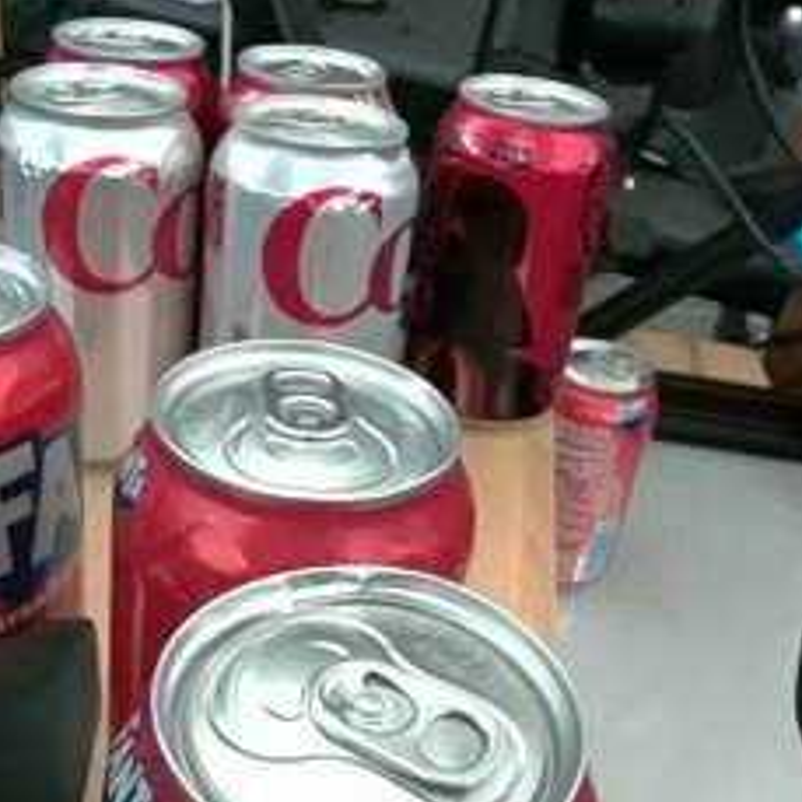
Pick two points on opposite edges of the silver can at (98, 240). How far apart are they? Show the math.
True size ≈ 12.6 cm
Edge pixels: (98, 64), (98, 457)
Apparent size = 457 − 64 = 393 px
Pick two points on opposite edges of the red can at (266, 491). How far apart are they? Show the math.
True size ≈ 6.4 cm
Edge pixels: (113, 559), (450, 412)
Apparent size = √((450 − 113)² + (559 − 412)²) = 368 px
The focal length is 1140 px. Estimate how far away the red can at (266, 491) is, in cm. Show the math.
Depth = focal length × true size ÷ apparent size = 1140 × 6.4 ÷ 368 = 19.8 cm
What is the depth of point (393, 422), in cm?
20.0
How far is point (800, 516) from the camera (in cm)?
70.7
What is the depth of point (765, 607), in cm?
62.2
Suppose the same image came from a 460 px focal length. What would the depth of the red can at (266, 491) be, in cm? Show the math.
Depth = focal length × true size ÷ apparent size = 460 × 6.4 ÷ 368 = 8.0 cm
